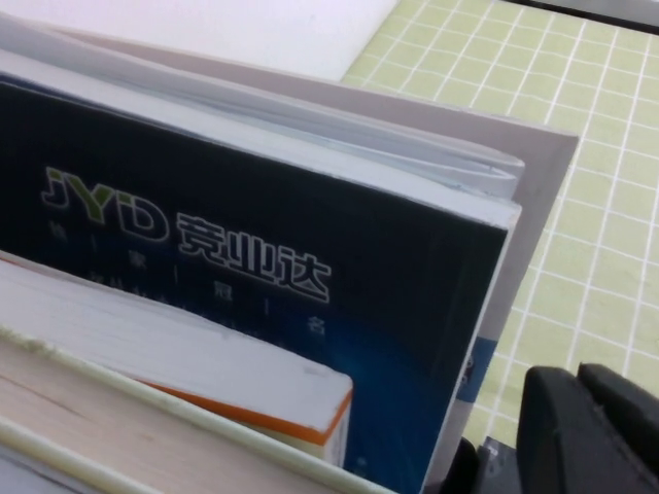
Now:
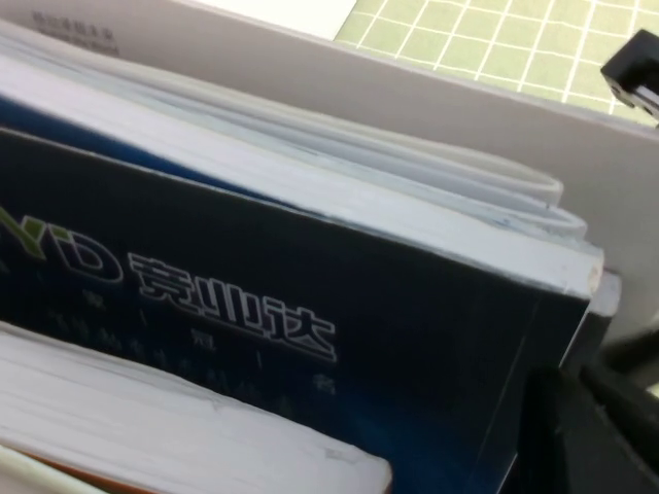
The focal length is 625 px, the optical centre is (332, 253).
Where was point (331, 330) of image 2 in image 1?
[327, 273]
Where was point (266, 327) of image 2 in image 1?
[277, 274]
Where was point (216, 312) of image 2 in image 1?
[239, 263]
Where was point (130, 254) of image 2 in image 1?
[178, 214]
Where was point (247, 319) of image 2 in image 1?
[263, 268]
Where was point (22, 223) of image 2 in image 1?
[93, 191]
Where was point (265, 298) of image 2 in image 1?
[280, 247]
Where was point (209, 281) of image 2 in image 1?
[238, 234]
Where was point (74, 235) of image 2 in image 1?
[136, 199]
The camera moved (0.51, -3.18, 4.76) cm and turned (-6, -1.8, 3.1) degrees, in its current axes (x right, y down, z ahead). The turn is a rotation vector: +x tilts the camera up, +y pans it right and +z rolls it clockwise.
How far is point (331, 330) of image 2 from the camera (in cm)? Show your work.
Match in image 1: (327, 273)
Lens distortion: small
Without the rotation = (327, 273) rotated by (6, 1.8, -3.1) degrees = (346, 207)
Parallax in y = 207 − 330 = -123 px
Pixels from centre = 207 − 253 = -46 px
Depth = (focal length × move down − pixels from centre × move ahead) / parallax = (625 × (-3.18) − (-46) × 4.76) / (-123) = (-1987.5 − (-218.96)) / (-123) = -1768.54 / (-123) = 14.4 cm
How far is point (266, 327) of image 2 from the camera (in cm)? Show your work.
Match in image 1: (277, 274)
Lens distortion: small
Without the rotation = (277, 274) rotated by (6, 1.8, -3.1) degrees = (296, 211)
Parallax in y = 211 − 327 = -116 px
Pixels from centre = 211 − 253 = -42 px
Depth = (focal length × move down − pixels from centre × move ahead) / parallax = (625 × (-3.18) − (-42) × 4.76) / (-116) = (-1987.5 − (-199.92)) / (-116) = -1787.58 / (-116) = 15.4 cm
